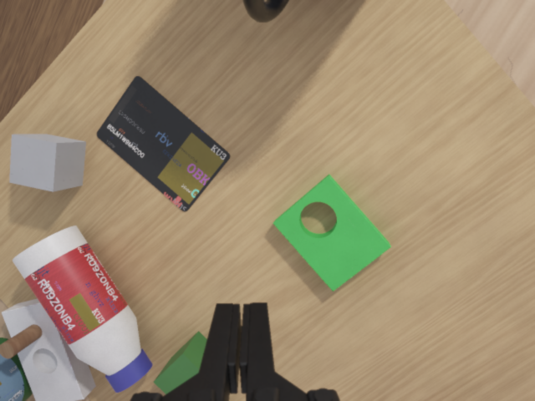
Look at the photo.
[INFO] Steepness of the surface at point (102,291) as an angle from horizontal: 74 degrees
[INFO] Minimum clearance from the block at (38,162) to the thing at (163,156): 10 mm
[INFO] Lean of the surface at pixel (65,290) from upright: 64 degrees
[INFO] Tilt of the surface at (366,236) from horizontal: 0 degrees
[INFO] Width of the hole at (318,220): 24 mm
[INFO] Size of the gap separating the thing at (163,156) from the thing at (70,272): 58 mm
